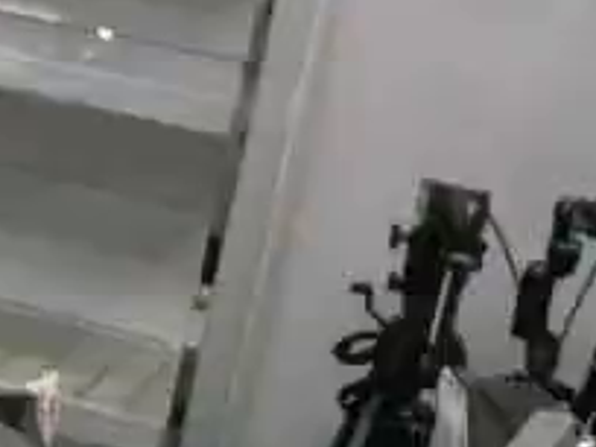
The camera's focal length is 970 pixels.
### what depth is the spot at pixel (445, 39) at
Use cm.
The camera sees the spot at pixel (445, 39) at a depth of 157 centimetres.

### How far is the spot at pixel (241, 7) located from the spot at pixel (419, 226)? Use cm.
The 3D distance between the spot at pixel (241, 7) and the spot at pixel (419, 226) comes to 48 centimetres.

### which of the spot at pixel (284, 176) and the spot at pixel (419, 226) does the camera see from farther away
As for the spot at pixel (284, 176) and the spot at pixel (419, 226), the farther away is the spot at pixel (284, 176).

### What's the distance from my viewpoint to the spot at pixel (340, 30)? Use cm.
The estimated depth of the spot at pixel (340, 30) from the camera is 156 centimetres.

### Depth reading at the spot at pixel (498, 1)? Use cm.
The spot at pixel (498, 1) lies at roughly 157 centimetres from the camera.

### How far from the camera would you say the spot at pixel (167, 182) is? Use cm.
The spot at pixel (167, 182) lies at roughly 142 centimetres from the camera.

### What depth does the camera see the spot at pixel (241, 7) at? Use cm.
The estimated depth of the spot at pixel (241, 7) from the camera is 144 centimetres.

